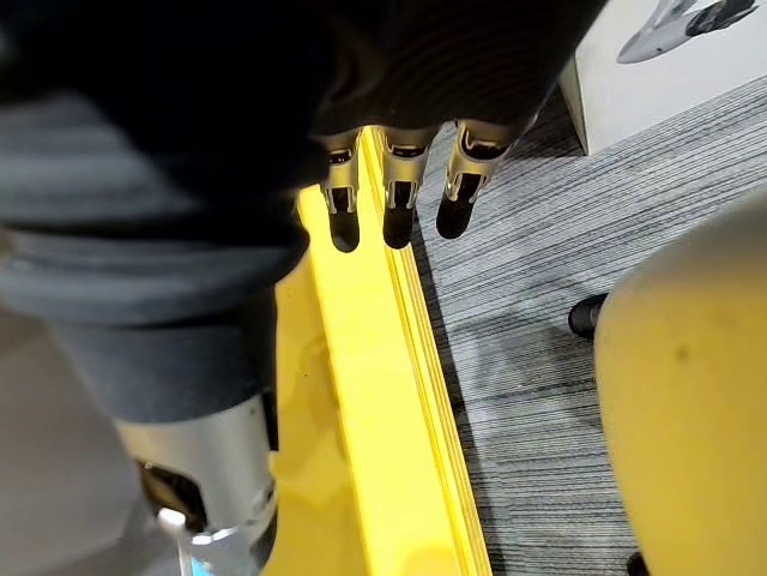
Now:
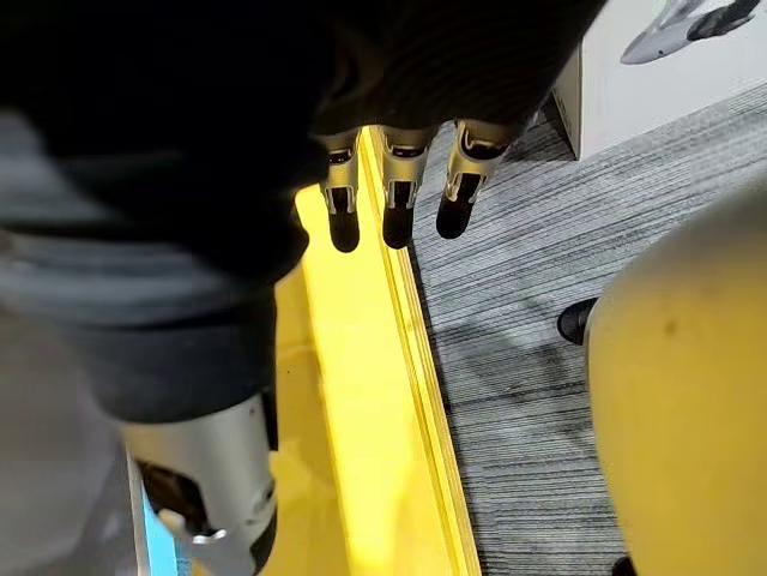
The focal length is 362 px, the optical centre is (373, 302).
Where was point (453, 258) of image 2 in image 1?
[463, 258]
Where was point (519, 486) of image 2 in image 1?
[533, 481]
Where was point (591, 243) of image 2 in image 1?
[602, 238]
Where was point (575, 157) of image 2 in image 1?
[584, 153]
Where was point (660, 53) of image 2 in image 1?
[659, 50]
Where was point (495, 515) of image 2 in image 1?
[510, 509]
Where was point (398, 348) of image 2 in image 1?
[406, 350]
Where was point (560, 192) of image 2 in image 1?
[569, 188]
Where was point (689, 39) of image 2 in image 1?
[688, 34]
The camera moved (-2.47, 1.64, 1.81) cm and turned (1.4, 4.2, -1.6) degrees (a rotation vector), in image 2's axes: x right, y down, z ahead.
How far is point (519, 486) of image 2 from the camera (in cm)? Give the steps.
In image 1: (533, 481)
Lens distortion: small
Corrected for the turn = (533, 481) rotated by (-1.4, -4.2, 1.6) degrees = (499, 491)
Shift in x = 499 - 519 = -20 px
Pixels from centre = 499 - 373 = 126 px
Depth = (focal length · move right - pixels from centre · move ahead) / shift = (362 · (-2.47) - 126 · 1.81) / (-20) = (-894.14 - 228.06) / (-20) = -1122.2 / (-20) = 56.1 cm
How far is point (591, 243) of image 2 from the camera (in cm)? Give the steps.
In image 1: (602, 238)
Lens distortion: small
Corrected for the turn = (602, 238) rotated by (-1.4, -4.2, 1.6) degrees = (567, 255)
Shift in x = 567 - 591 = -24 px
Pixels from centre = 567 - 373 = 194 px
Depth = (focal length · move right - pixels from centre · move ahead) / shift = (362 · (-2.47) - 194 · 1.81) / (-24) = (-894.14 - 351.14) / (-24) = -1245.28 / (-24) = 51.9 cm
